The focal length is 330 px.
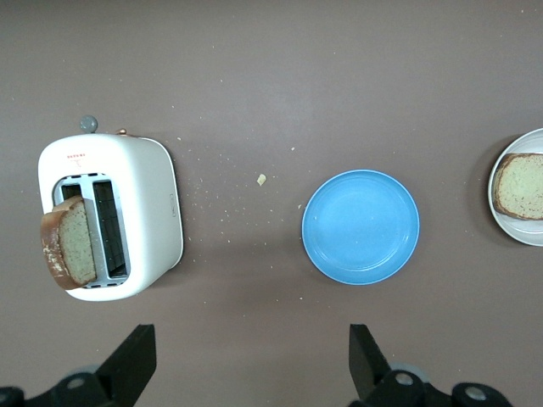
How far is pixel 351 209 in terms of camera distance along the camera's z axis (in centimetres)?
56.8

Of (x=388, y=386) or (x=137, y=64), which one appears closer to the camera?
(x=388, y=386)

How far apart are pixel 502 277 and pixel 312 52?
0.518 metres

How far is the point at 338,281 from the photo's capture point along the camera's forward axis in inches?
23.20

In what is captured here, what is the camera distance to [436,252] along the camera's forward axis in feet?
1.904

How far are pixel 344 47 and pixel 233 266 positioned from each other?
420 mm

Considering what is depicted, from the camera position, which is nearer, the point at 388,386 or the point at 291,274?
the point at 388,386

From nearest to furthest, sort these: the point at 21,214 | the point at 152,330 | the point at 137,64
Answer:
the point at 152,330, the point at 137,64, the point at 21,214

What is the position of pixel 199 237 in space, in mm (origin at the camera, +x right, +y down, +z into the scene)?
(-133, 55, 586)

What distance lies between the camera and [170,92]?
0.554 metres

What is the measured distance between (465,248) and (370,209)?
18.7 centimetres

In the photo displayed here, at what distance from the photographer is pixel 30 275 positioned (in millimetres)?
602

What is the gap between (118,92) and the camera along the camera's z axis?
0.556 meters

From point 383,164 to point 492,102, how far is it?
207 mm

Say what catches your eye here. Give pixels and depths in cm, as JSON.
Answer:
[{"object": "beige plate", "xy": [509, 224], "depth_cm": 55.9}, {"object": "toaster", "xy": [145, 213], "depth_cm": 43.6}]

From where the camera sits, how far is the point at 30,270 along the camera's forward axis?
0.601m

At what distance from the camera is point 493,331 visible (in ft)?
1.956

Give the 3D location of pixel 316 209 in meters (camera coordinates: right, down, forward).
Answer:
(0.073, 0.003, 0.567)
